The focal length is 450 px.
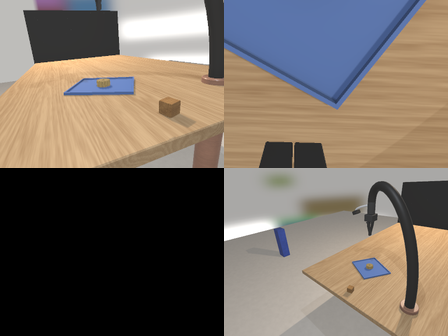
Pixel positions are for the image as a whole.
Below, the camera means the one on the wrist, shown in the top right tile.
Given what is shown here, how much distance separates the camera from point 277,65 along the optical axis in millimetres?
453

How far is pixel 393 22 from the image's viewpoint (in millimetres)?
440

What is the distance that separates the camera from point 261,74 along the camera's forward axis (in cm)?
46.1

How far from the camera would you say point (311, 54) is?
1.477ft

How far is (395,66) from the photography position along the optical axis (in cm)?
46.9

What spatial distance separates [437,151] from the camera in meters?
0.529

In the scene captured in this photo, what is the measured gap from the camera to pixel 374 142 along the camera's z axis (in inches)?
20.32

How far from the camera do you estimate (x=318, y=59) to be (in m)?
0.453
